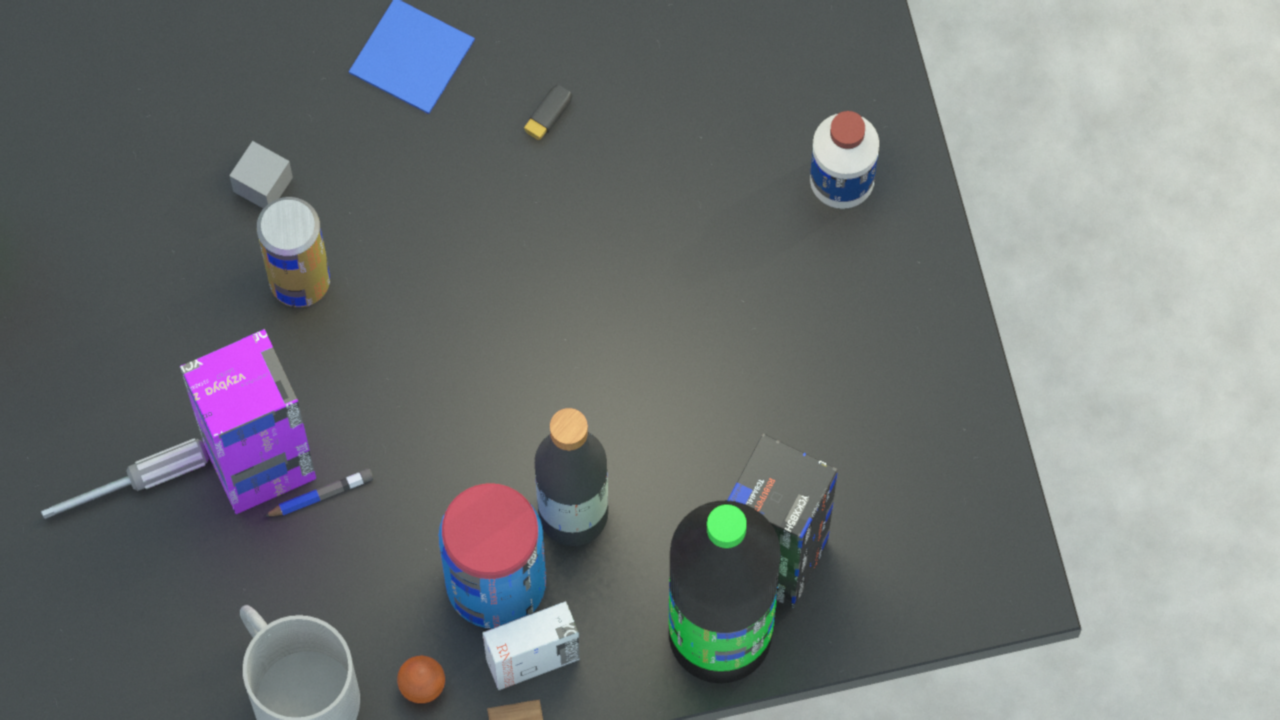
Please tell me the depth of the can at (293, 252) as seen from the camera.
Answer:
3.57 m.
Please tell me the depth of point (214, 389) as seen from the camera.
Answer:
3.45 m.
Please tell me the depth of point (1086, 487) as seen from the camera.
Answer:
4.54 m.
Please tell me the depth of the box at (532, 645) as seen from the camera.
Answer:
3.50 m.
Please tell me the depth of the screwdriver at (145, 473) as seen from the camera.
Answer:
3.62 m.
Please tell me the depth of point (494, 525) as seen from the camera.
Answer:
3.46 m.
